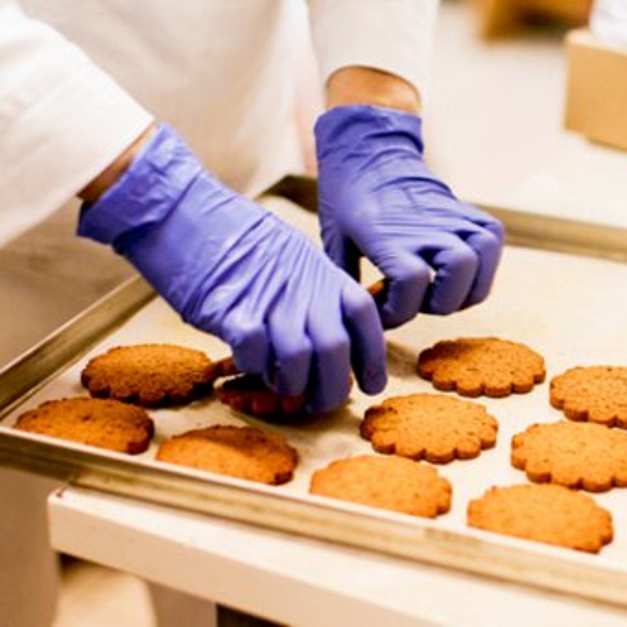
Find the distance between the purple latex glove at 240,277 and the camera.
107.1 cm
